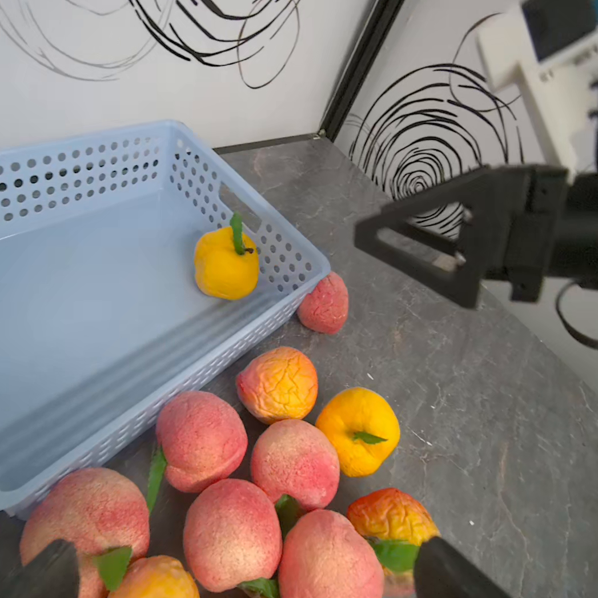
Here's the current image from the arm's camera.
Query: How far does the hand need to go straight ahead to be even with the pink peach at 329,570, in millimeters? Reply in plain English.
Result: Ignoring sideways offset, the pink peach at 329,570 is ahead of the fingertips along the gripper's pointing direction by 89 millimeters.
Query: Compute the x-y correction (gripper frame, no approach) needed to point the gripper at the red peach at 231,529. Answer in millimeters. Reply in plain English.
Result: The alignment correction needed for the red peach at 231,529 in gripper coordinates is 8 millimeters to the left and 119 millimeters down.
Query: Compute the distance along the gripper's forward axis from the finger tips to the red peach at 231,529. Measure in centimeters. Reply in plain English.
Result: Ignoring sideways offset, the red peach at 231,529 is ahead of the fingertips along the gripper's pointing direction by 10.0 centimeters.
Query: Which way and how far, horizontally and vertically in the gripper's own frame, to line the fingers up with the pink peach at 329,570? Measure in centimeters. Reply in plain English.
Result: The alignment correction needed for the pink peach at 329,570 in the gripper's frame is 5.3 centimeters to the right and 14.1 centimeters down.
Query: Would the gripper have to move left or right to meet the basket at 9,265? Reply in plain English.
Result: In this image, the basket at 9,265 sits on the gripper's left.
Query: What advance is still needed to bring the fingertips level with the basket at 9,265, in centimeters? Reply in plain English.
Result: Along the tool axis, the basket at 9,265 sits beyond the tool tip by 28.8 centimeters.
